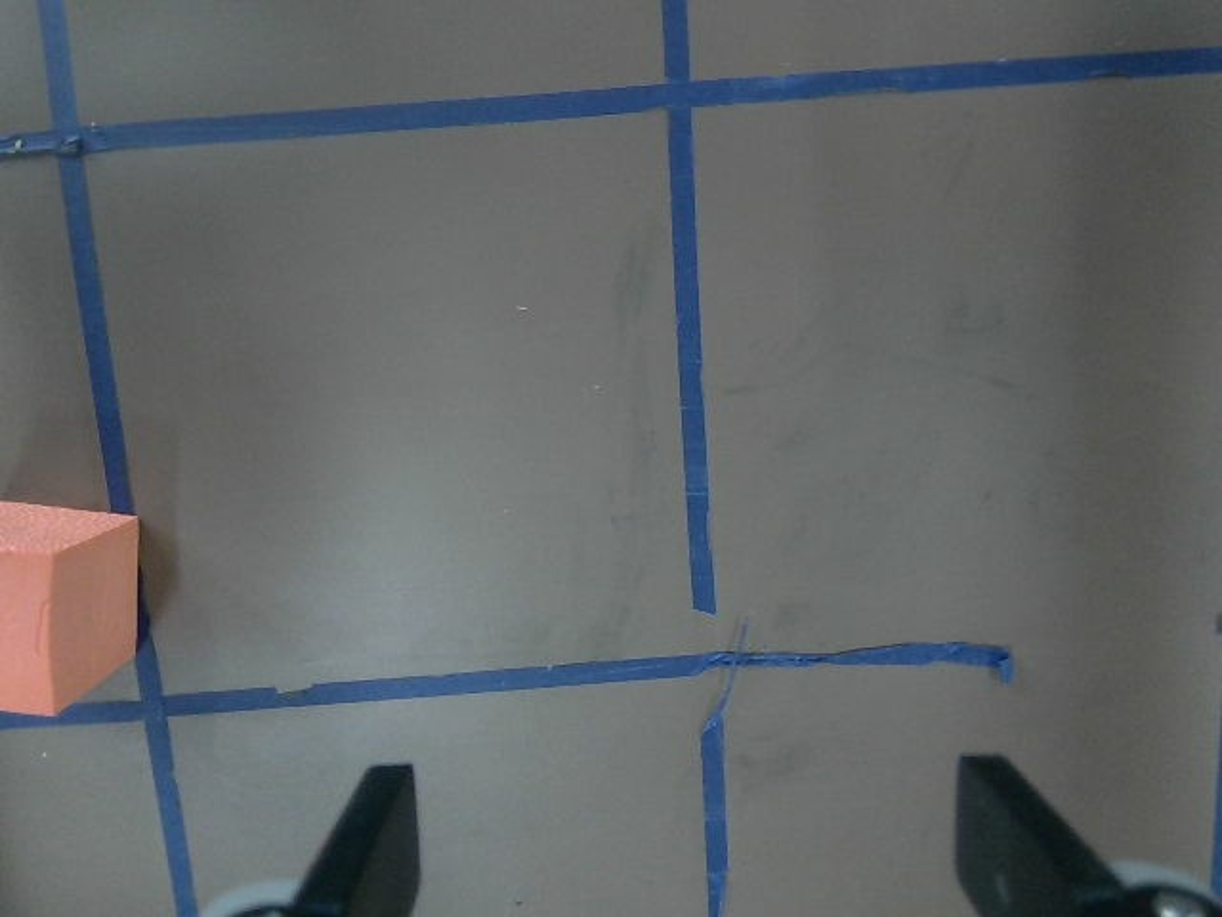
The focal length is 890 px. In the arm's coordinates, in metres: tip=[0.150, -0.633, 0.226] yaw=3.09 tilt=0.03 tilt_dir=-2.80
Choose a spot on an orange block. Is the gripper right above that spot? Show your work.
Orange block: at (65, 558)
Where the gripper would land: (631, 549)
Offset right in the image ≈ -0.212 m
Offset up in the image ≈ 0.011 m
Image right, in the arm's axes = (cos(yaw), sin(yaw)) = (cos(3.09), sin(3.09)) = (-0.999, 0.052)
Image up, in the arm's axes = (-sin(yaw), cos(yaw)) = (-0.052, -0.999)
Move = offset right × image right + offset up × image up = -0.212 × (-0.999, 0.052) + 0.011 × (-0.052, -0.999) = (0.211, -0.022) m
New position = tip + move = (0.150, -0.633) + (0.211, -0.022) = (0.361, -0.655) m
Length of the move = √(0.211² + (-0.022)²) = 0.212 m
Lined up (within 0.02 m)? 0.212 ≥ 0.02, so no
